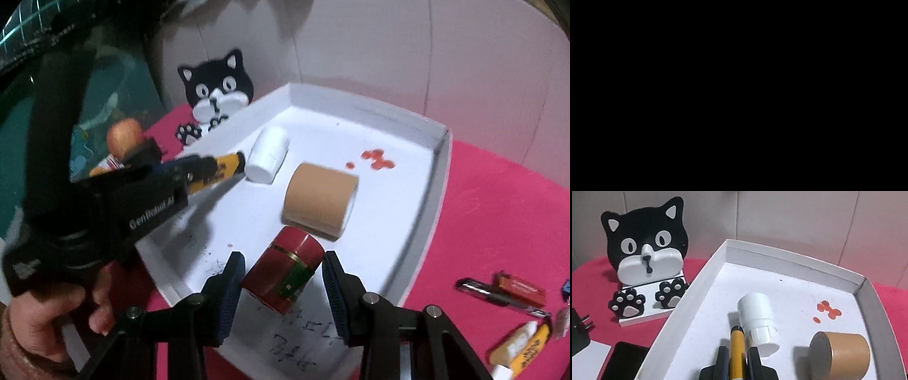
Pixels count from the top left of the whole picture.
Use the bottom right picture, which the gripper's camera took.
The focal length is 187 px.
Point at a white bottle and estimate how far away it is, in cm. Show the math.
Location: (760, 322)
Edge pixels: (750, 293), (765, 357)
Apparent size = sqrt((765 - 750)^2 + (357 - 293)^2) = 66 px
True size: about 6.7 cm
Depth = focal length * true size / apparent size = 187 * 6.7 / 66 = 19.0 cm
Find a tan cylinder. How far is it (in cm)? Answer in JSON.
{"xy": [840, 357], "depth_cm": 13.6}
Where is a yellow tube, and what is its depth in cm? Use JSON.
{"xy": [737, 366], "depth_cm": 11.2}
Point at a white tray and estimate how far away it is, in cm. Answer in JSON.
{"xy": [802, 259], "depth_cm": 27.4}
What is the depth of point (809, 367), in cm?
17.9
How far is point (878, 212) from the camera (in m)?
0.221
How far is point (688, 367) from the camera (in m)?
0.167
